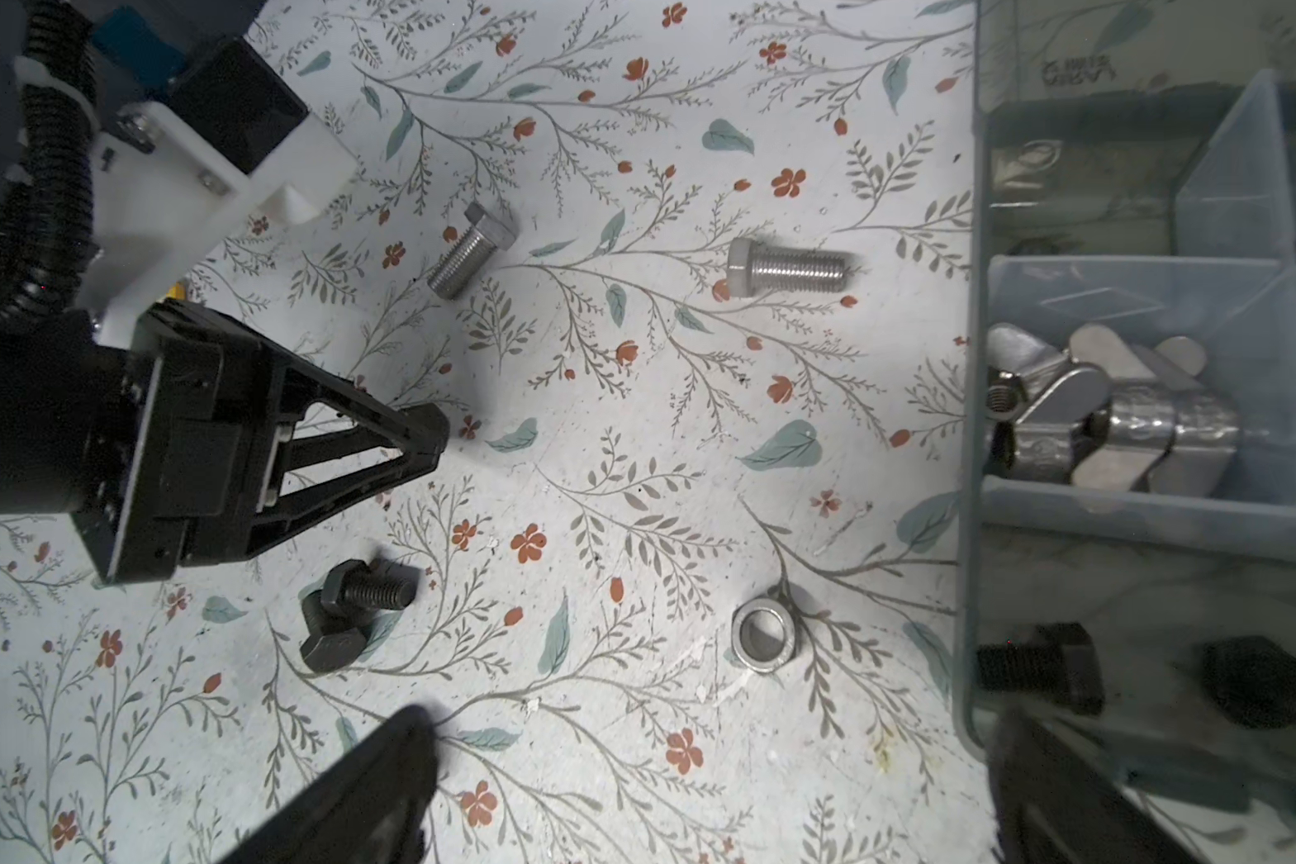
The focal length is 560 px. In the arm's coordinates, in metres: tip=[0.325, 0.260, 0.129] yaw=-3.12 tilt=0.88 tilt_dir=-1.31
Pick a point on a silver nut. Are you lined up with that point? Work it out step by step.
Silver nut: pixel (763, 636)
Going straight down, the gripper lands at: (794, 691)
Offset right in the picture ≈ -0.010 m
Offset up in the picture ≈ 0.018 m
Picture right, in the arm's axes = (cos(yaw), sin(yaw)) = (cos(-3.12), sin(-3.12)) = (-1.000, -0.022)
Picture up, in the arm's axes = (-sin(yaw), cos(yaw)) = (0.022, -1.000)
Move = offset right × picture right + offset up × picture up = -0.010 × (-1.000, -0.022) + 0.018 × (0.022, -1.000) = (0.010, -0.018) m
New position = tip + move = (0.325, 0.260) + (0.010, -0.018) = (0.335, 0.242) m
Distance to move = √(0.010² + (-0.018)²) = 0.021 m
Lined up (within 0.02 m)? 0.021 ≥ 0.02, so no
